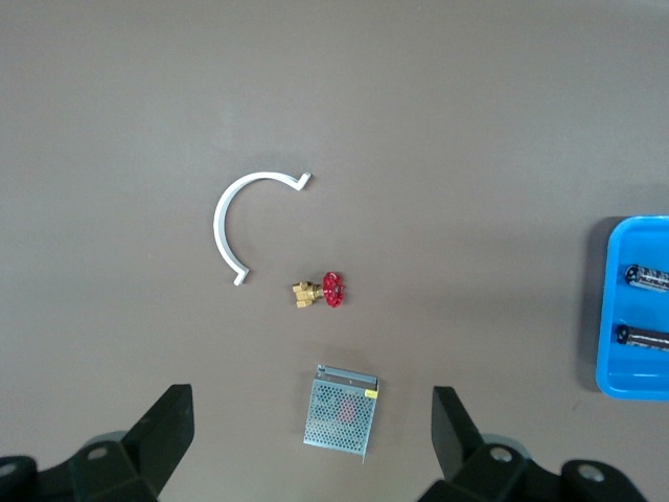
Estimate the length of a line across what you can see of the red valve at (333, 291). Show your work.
Real size ≈ 5.0 cm
Edges: (333, 272), (333, 306)
Size in the image = 306 − 272 = 34 px
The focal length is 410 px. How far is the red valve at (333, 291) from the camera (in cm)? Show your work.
Distance = focal length × real size ÷ size in the image = 410 × 5.0 ÷ 34 = 60.3 cm
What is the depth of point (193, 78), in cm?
59.7
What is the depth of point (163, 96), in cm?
60.5
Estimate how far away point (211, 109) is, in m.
0.602
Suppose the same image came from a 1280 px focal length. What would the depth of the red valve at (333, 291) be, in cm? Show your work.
Distance = focal length × real size ÷ size in the image = 1280 × 5.0 ÷ 34 = 188.2 cm
